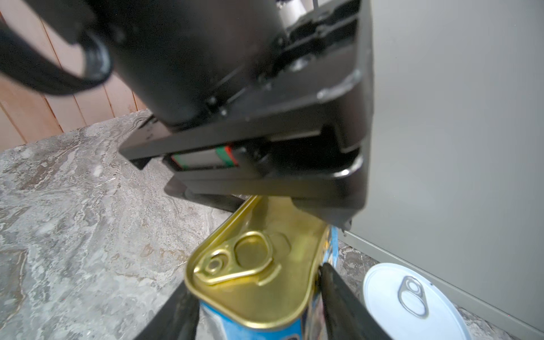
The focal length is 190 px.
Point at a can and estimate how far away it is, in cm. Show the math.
Location: (254, 266)
Edges: (186, 267), (318, 267)
Size in the image = 318 - 186 = 132 px
Physical size ≈ 5.6 cm
Depth = focal length · physical size / size in the image = 190 · 5.6 / 132 = 8.1 cm
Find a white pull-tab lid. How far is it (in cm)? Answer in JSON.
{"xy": [410, 308], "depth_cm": 15.3}
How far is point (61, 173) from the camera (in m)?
0.322
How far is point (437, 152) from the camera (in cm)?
16.4
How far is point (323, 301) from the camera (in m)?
0.080
